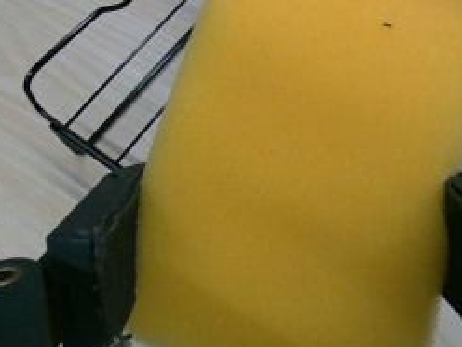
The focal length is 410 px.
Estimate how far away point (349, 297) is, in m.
0.09
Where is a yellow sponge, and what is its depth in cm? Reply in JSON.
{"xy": [323, 122], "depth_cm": 8.7}
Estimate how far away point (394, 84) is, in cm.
8.7
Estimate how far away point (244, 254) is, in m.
0.09
